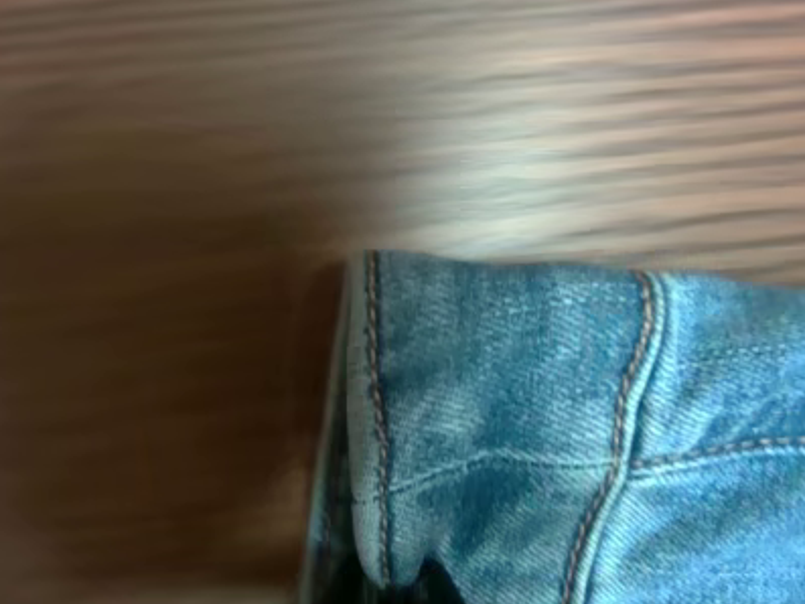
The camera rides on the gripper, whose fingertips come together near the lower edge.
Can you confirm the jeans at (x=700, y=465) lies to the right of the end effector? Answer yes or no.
Yes.

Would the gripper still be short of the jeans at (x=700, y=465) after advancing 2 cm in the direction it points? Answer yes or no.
No.

